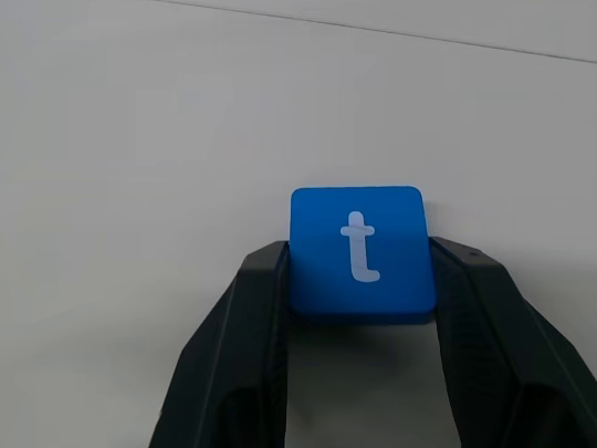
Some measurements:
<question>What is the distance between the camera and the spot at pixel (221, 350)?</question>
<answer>approximately 6.3 cm</answer>
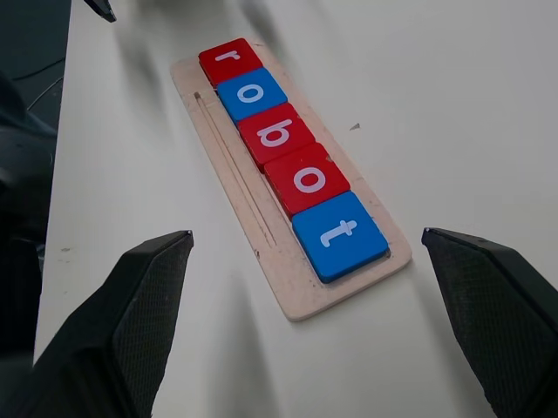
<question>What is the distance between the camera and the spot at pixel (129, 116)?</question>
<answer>approximately 20.1 cm</answer>
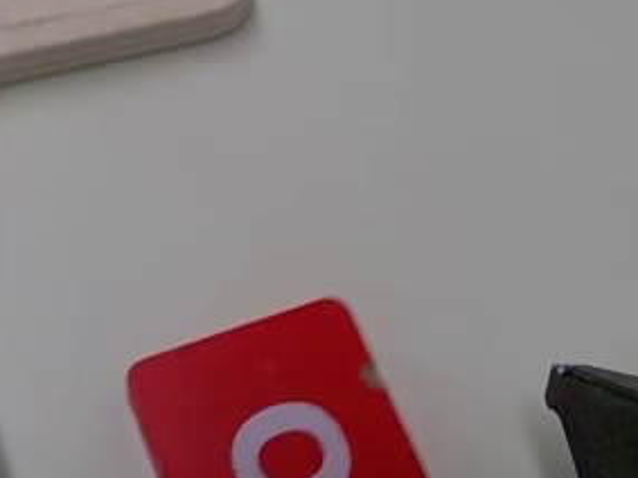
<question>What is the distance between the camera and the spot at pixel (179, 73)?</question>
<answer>approximately 14.1 cm</answer>
